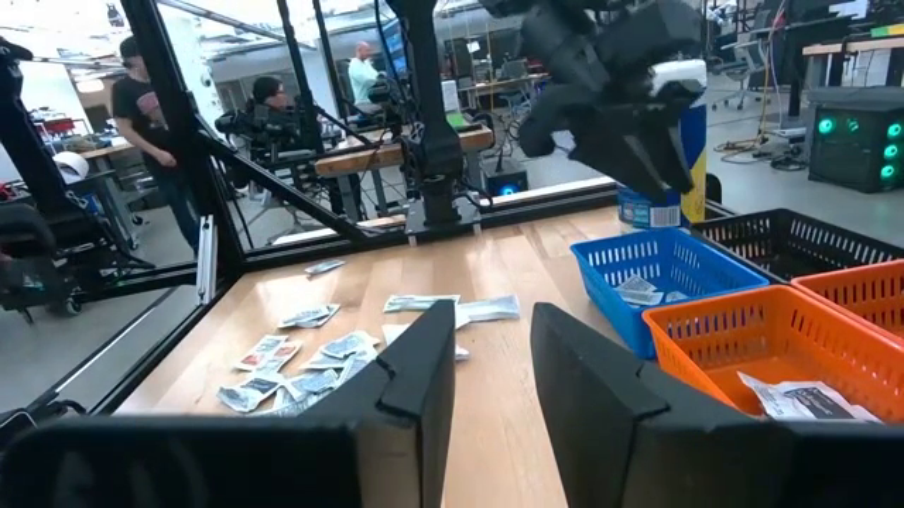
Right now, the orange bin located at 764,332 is 34 centimeters from the gripper tips.
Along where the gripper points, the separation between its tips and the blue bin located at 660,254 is 37 centimeters.
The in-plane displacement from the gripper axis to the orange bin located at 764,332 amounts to 23 centimeters to the right and 12 centimeters down.
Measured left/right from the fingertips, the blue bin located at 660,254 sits 21 centimeters to the right.
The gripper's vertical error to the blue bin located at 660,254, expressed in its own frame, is 12 centimeters down.
